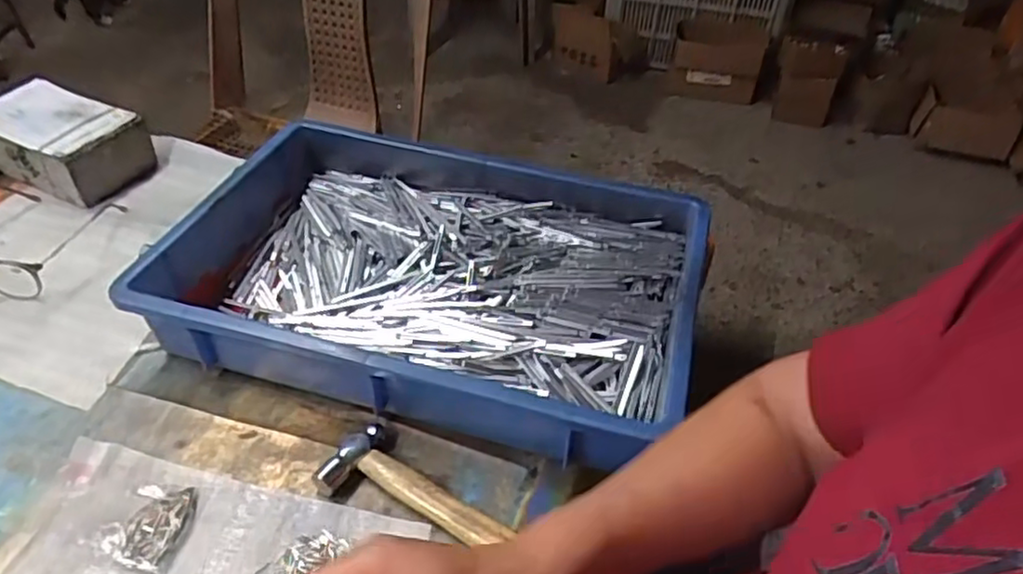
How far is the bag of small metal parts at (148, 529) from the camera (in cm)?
45.6
